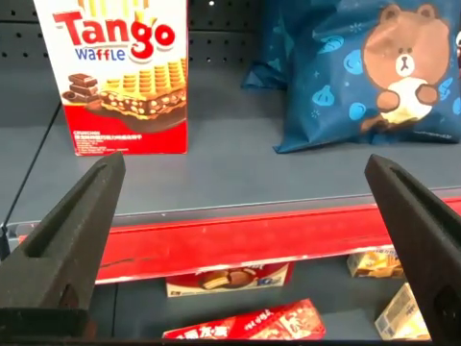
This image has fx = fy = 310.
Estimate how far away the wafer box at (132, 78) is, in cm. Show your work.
Physical span ≈ 9.6 cm
Edge pixels: (56, 78), (186, 78)
Span in pixels = 186 - 56 = 130 px
Depth = focal length * physical span / span in pixels = 310 * 9.6 / 130 = 22.9 cm
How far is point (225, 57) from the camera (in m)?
0.465
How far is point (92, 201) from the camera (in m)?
0.092
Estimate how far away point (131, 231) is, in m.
0.213
